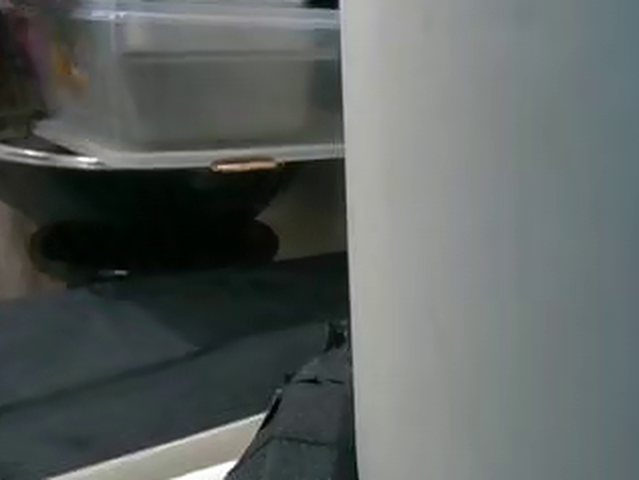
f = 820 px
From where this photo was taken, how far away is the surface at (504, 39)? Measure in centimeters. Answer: ~6.0 cm
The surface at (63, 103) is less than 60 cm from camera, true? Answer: no
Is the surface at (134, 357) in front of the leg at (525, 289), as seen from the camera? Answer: no
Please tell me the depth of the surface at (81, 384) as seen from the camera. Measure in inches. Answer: ~21.6 in
